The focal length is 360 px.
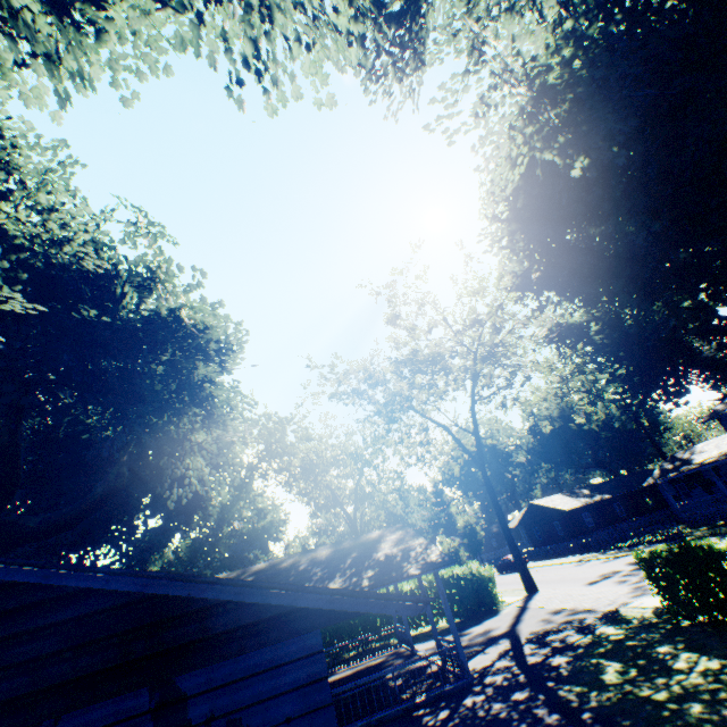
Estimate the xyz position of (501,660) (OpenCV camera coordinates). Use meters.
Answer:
(5.24, 11.27, 13.80)

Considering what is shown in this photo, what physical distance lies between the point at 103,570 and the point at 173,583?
736 mm

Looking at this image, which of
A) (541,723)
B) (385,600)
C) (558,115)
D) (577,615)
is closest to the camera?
(385,600)

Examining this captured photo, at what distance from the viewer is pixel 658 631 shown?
12023 mm

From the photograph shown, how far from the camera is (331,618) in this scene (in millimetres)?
4516

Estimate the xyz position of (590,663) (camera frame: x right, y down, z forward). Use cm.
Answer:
(693, 918, 1111)

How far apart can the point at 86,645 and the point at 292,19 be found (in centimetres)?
809

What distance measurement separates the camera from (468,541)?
5606cm

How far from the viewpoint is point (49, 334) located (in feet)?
50.2

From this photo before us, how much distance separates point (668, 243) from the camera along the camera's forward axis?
21.5 meters

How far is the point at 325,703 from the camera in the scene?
4.09m

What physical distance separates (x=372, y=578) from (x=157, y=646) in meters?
10.9

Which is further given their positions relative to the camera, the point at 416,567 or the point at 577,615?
the point at 577,615

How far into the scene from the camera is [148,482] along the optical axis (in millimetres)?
21844

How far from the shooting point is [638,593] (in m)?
16.9

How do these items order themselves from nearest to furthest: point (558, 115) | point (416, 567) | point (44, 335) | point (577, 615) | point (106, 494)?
point (558, 115) → point (416, 567) → point (44, 335) → point (577, 615) → point (106, 494)

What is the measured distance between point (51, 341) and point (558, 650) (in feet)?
76.1

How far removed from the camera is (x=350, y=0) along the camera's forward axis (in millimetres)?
6410

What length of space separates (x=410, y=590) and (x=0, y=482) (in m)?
22.6

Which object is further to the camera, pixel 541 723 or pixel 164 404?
pixel 164 404

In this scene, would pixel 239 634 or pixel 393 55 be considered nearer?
pixel 239 634

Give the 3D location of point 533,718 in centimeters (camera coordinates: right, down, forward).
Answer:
(420, 877, 898)

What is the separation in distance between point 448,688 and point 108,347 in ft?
61.2
